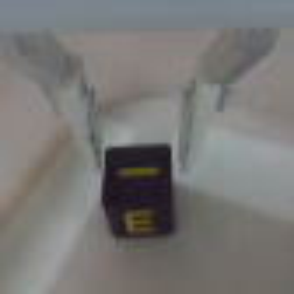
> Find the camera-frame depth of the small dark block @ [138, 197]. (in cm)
Approximately 17.4cm.
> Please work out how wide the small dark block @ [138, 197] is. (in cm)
I'd say 3.2cm.
